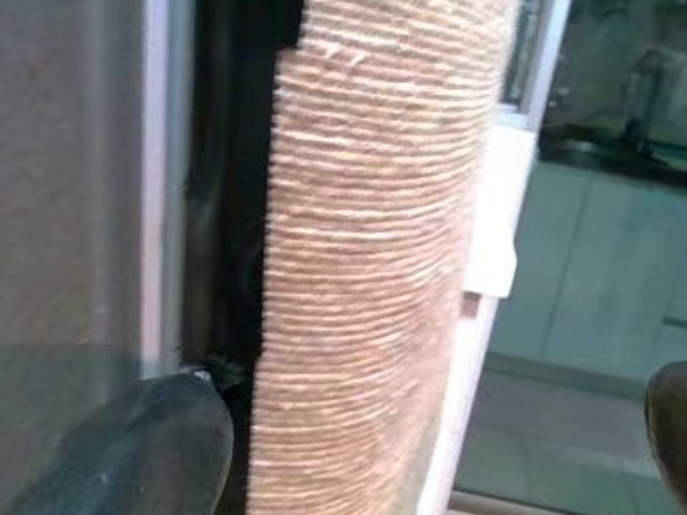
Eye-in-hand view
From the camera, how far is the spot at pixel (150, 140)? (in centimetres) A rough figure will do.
9

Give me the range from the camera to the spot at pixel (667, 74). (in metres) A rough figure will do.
1.06

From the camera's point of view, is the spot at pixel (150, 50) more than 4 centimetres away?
Yes.

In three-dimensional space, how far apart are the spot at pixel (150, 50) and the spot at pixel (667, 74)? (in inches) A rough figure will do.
45

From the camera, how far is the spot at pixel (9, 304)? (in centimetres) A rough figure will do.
10

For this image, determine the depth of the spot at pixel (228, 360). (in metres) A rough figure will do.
0.11

